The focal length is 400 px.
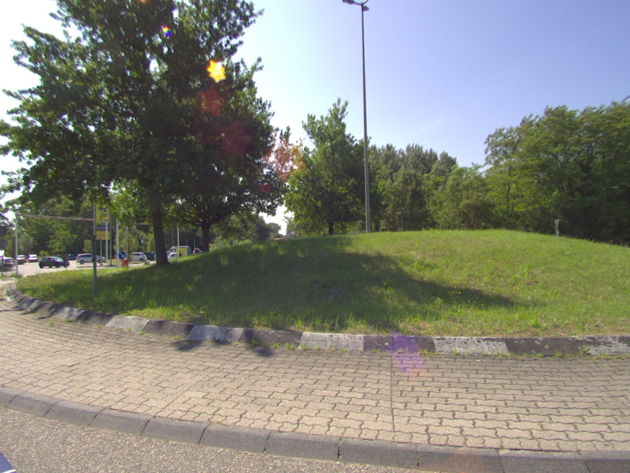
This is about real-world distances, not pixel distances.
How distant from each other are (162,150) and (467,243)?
8.29 m

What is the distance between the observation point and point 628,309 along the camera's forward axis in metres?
6.26

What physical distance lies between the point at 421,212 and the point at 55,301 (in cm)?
3729

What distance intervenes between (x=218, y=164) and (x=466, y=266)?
629 centimetres

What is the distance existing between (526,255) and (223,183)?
7710 millimetres

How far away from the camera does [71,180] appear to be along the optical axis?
10031mm

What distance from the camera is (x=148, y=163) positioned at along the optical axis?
9562 mm

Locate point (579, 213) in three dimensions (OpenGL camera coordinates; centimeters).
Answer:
(2454, 205, -3891)

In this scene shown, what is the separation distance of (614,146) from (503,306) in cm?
3935

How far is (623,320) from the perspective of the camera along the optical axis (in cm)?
536

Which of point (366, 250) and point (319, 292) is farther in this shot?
point (366, 250)

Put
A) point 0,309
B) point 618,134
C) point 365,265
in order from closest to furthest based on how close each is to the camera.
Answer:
point 0,309 → point 365,265 → point 618,134

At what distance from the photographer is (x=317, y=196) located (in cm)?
2409

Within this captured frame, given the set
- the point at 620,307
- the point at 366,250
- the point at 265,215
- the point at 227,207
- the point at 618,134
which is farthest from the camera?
the point at 618,134

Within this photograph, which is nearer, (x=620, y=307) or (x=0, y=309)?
(x=620, y=307)

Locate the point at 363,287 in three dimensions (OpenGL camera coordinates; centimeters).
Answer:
(97, -100, -824)

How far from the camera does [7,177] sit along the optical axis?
33.0 feet

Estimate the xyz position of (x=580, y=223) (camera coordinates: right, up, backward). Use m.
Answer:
(25.17, 1.23, -39.79)

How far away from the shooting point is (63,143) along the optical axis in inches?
405

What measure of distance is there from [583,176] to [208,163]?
39989 millimetres

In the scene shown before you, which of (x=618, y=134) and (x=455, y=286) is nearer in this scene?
(x=455, y=286)

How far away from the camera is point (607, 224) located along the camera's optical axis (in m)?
39.5

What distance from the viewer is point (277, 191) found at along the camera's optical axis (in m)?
20.7
